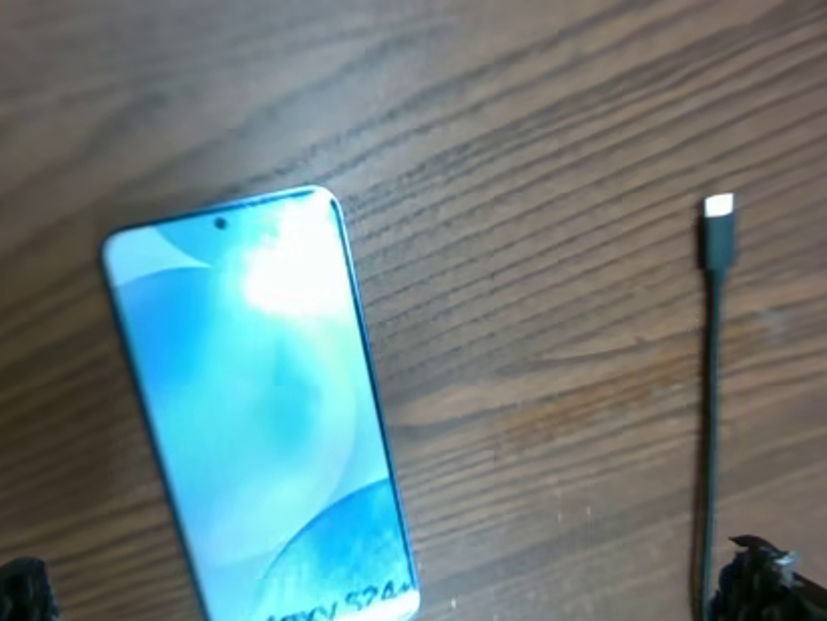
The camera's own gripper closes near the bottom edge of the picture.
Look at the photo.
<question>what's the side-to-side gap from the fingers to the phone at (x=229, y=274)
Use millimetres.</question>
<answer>Left by 42 mm.</answer>
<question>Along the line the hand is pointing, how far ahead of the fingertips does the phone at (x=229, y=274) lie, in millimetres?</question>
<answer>About 125 mm.</answer>
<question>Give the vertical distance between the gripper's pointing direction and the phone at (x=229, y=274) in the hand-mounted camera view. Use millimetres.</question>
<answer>Up by 7 mm.</answer>
